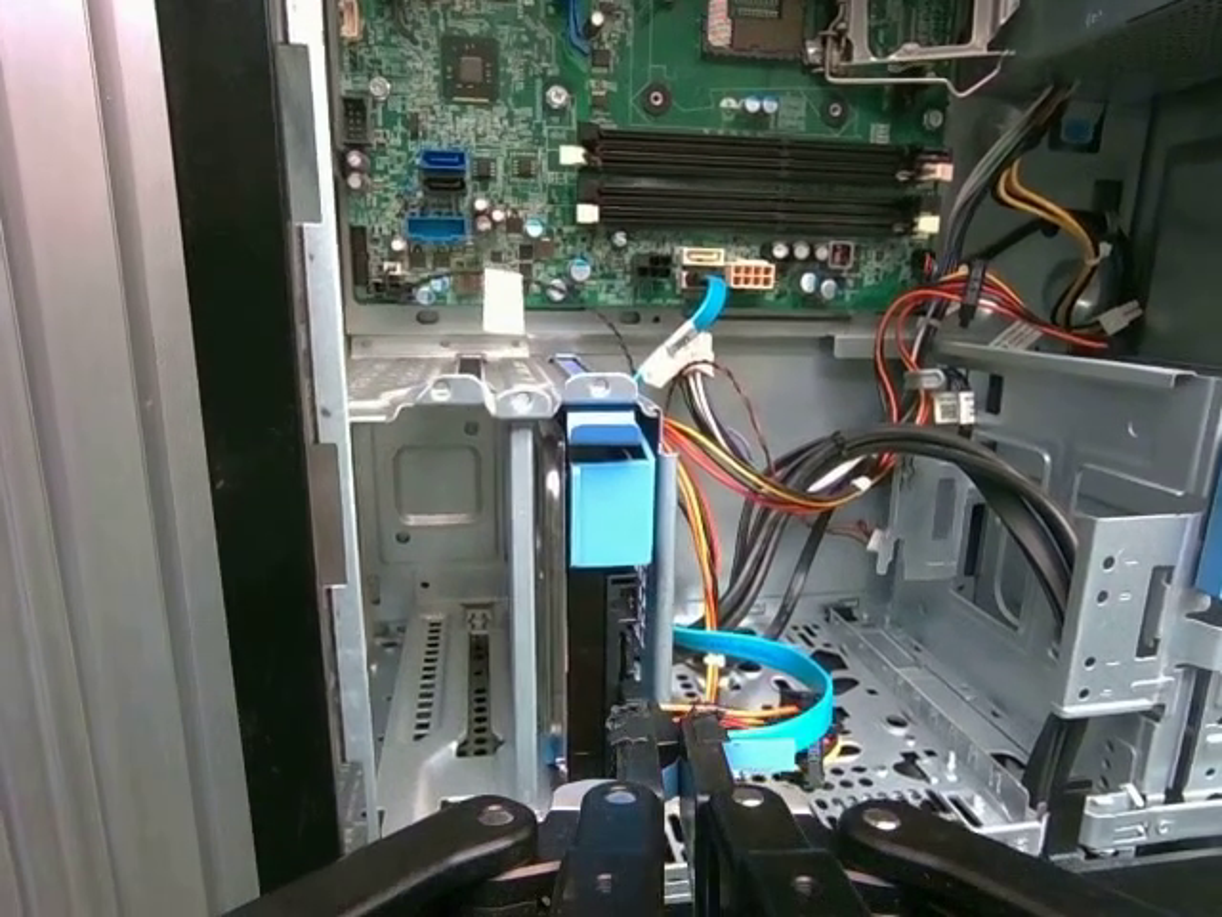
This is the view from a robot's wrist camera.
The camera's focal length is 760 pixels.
<question>With y pointing up, when moving the mouse from the white tag at x=503, y=285 to the blue latch at x=613, y=457, is the vertical offset positive or negative?</question>
<answer>Negative</answer>
<question>Scanning the photo bottom row first and moving up, which gets encountered earlier, the white tag at x=503, y=285 or the blue latch at x=613, y=457?</question>
<answer>The blue latch</answer>
